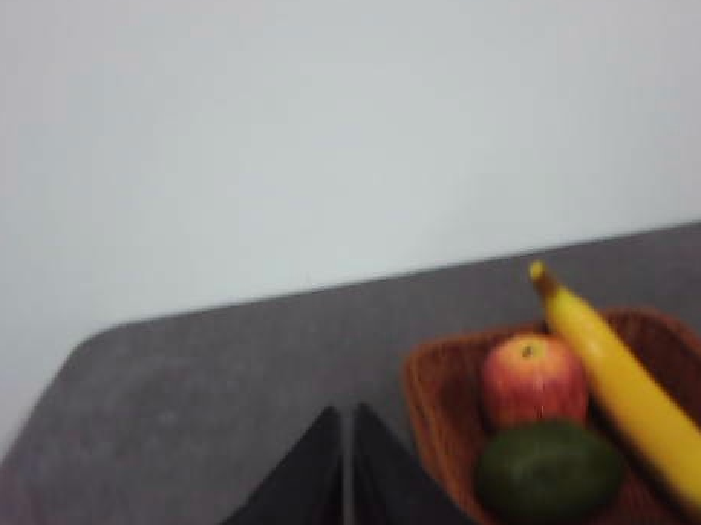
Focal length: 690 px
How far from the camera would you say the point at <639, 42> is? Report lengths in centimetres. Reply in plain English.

The point at <639, 42> has a depth from the camera of 70.3 centimeters.

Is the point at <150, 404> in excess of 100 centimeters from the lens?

no

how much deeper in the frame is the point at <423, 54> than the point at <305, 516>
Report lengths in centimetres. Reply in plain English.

The extra depth of the point at <423, 54> over the point at <305, 516> is 60.4 centimeters.

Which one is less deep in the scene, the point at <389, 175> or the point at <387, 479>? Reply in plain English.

In the depth comparison of the point at <389, 175> and the point at <387, 479>, the closer one is the point at <387, 479>.

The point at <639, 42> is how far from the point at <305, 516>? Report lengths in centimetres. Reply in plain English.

The straight-line distance between the point at <305, 516> and the point at <639, 42> is 73.0 centimeters.

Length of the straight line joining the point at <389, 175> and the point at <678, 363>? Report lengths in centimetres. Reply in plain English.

The 3D distance between the point at <389, 175> and the point at <678, 363> comes to 36.5 centimeters.

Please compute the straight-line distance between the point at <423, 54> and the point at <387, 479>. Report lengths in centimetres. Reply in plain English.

distance from the point at <423, 54> to the point at <387, 479> is roughly 64.4 centimeters

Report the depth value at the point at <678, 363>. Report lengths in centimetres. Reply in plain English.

The distance from the camera to the point at <678, 363> is 45.5 centimeters.

